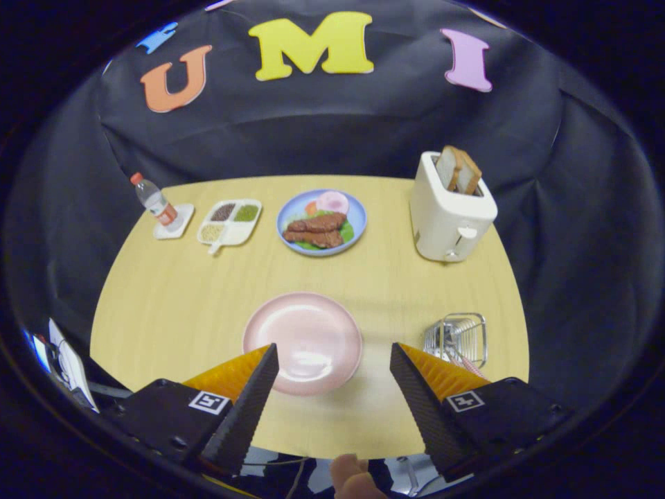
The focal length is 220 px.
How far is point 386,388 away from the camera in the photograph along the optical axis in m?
0.291

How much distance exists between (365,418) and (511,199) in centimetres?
102.6

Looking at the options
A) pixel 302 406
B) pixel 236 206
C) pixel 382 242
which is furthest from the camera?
pixel 236 206

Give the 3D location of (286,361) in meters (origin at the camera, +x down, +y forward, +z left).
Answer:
(0.212, 0.322, 0.078)

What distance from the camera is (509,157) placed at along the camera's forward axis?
22.36 inches

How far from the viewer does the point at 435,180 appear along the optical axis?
36.8 cm

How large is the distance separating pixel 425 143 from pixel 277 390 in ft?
2.739

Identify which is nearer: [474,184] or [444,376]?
[444,376]

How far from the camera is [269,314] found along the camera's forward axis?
370 mm

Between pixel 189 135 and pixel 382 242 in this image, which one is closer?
pixel 382 242

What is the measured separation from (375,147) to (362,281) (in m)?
0.506

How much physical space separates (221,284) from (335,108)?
2.030 ft

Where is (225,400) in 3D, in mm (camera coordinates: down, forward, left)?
(69, 61, 44)

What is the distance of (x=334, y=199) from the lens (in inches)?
21.42

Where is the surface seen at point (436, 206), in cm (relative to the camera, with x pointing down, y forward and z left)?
(-8.5, 34.6, -17.7)

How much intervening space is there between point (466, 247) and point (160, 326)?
2.213ft

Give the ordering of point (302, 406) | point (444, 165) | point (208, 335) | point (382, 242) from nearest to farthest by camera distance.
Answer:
point (302, 406)
point (208, 335)
point (444, 165)
point (382, 242)

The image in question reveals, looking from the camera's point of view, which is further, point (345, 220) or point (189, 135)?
point (189, 135)

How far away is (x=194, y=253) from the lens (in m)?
0.474

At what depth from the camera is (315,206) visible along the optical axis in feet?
1.768

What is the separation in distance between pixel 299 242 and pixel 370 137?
1.495ft

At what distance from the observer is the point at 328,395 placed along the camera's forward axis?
0.287 meters

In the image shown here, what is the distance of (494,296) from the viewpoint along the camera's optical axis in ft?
1.269
